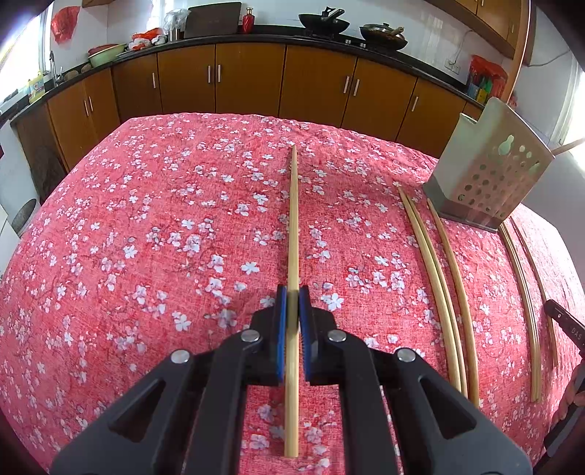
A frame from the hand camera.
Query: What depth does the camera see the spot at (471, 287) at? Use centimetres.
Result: about 15.0 centimetres
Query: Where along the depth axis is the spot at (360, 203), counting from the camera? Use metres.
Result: about 0.195 metres
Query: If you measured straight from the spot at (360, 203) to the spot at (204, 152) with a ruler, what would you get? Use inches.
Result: about 6.6 inches
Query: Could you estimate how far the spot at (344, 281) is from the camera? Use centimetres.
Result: about 14.3 centimetres
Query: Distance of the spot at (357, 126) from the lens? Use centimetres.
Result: about 120.2 centimetres
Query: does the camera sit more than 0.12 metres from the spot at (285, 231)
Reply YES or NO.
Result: YES
